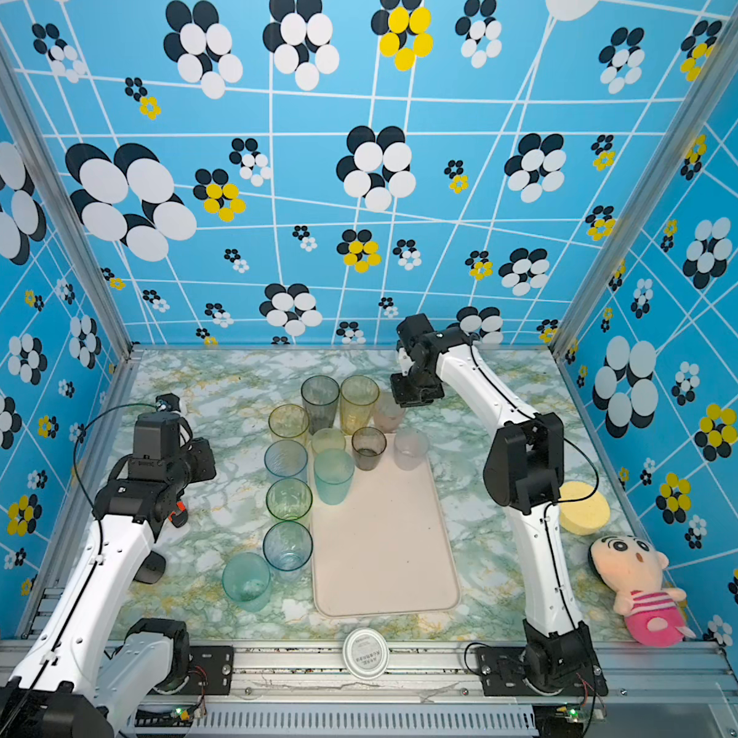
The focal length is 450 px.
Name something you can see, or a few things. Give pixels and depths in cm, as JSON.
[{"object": "blue glass", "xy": [287, 550], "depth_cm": 86.0}, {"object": "blue short glass", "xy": [284, 458], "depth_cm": 92.9}, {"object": "clear dotted glass", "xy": [409, 447], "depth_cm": 100.9}, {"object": "teal glass", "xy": [335, 471], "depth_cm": 93.9}, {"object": "teal glass lowest", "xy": [247, 580], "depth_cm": 84.3}, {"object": "white round lid", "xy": [366, 656], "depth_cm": 71.3}]
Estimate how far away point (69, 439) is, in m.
1.024
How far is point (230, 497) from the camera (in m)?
0.960
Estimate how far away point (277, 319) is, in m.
1.205
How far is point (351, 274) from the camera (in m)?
1.105
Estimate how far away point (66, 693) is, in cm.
39.2
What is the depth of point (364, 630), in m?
0.724
